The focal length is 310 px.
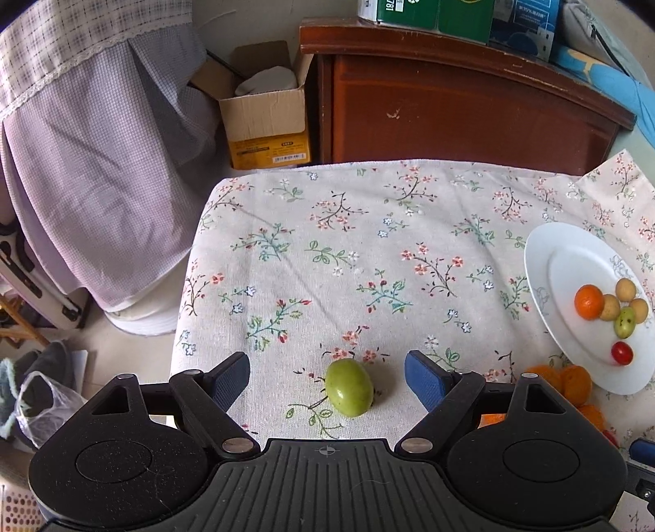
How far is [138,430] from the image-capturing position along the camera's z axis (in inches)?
2.25

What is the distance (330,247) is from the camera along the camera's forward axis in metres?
0.265

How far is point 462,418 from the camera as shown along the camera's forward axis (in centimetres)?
7.0

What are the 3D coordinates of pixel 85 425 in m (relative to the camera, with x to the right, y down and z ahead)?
(-0.063, 0.037, 0.054)

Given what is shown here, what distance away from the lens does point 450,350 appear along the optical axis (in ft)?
0.673

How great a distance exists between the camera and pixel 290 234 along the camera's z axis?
274 mm

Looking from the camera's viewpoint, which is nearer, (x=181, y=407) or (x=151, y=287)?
(x=181, y=407)

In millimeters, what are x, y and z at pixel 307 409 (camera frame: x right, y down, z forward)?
(-13, 79, 180)

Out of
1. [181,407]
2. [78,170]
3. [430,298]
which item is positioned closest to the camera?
[181,407]

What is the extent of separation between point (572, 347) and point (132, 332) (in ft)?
2.391

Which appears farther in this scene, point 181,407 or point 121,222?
point 121,222

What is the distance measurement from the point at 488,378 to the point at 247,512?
0.199 meters

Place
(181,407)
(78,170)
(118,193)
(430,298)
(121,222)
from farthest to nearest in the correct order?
(121,222), (118,193), (78,170), (430,298), (181,407)

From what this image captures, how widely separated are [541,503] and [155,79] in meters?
0.464

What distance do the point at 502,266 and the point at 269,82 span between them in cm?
51.0

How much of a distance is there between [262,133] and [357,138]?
0.177 meters

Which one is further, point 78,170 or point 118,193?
point 118,193

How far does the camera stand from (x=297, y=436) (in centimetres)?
16.8

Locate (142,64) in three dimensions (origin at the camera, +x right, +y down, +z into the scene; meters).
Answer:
(-0.233, -0.274, 0.256)

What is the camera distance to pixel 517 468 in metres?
0.047

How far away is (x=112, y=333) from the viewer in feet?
1.853

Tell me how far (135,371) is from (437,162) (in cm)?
64.4

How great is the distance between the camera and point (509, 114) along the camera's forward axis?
0.277 meters
